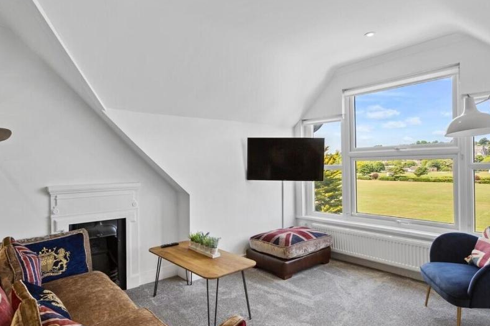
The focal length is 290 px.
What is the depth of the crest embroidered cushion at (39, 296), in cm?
121.7
